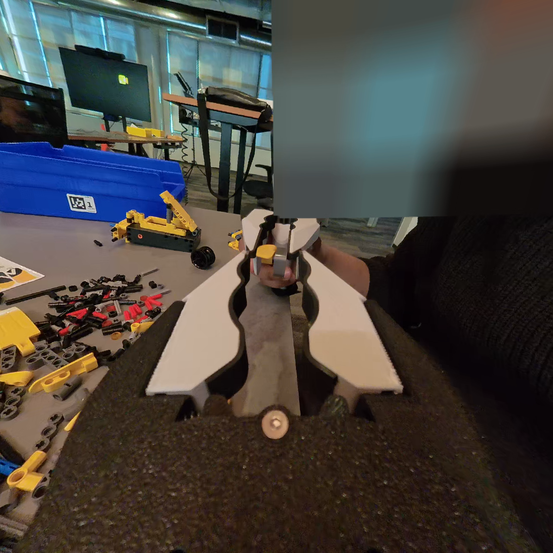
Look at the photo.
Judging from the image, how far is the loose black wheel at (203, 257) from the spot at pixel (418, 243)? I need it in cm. I'd say 29.9 cm.
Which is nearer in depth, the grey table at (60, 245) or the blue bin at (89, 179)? The grey table is the nearer one.
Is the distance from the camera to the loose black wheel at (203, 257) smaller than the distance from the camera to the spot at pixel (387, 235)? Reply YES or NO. YES.
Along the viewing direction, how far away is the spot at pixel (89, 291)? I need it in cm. Somewhere near 26.0 cm.
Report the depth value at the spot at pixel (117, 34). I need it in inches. Around 194.5 in.
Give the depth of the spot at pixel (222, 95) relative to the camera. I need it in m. The camera is 1.392 m from the spot at pixel (222, 95).
